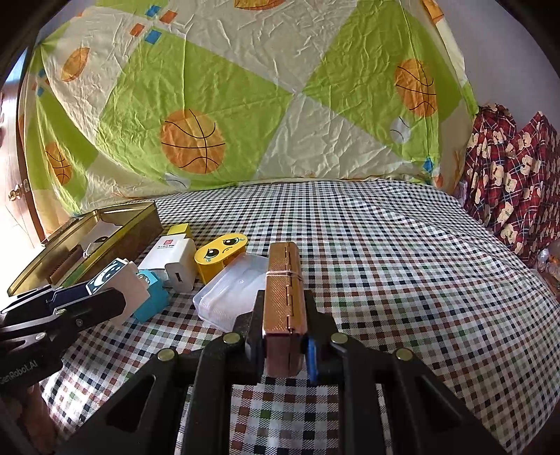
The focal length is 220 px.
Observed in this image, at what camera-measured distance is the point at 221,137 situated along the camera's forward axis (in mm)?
408

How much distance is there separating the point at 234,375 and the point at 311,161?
1.486 feet

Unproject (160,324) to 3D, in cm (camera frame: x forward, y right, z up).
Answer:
(16.1, -11.0, -7.5)

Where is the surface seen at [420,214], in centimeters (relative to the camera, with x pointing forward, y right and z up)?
(32.6, 24.7, 4.7)

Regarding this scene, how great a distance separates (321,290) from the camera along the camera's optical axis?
19.5 centimetres

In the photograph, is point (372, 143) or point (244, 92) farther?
point (372, 143)

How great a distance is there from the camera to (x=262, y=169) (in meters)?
0.456

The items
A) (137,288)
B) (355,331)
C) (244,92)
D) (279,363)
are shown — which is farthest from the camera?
(244,92)

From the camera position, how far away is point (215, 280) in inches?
7.06

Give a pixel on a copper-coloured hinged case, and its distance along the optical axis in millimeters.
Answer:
(282, 284), 103 millimeters

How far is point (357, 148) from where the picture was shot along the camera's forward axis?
43.2cm

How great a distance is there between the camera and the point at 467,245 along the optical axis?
0.741ft

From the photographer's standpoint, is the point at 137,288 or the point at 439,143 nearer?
the point at 137,288

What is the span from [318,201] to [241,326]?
325 millimetres

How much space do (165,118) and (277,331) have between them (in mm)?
494

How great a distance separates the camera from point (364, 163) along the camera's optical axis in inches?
17.66

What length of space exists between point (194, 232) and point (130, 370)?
0.748 ft

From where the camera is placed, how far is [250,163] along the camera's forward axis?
17.46 inches
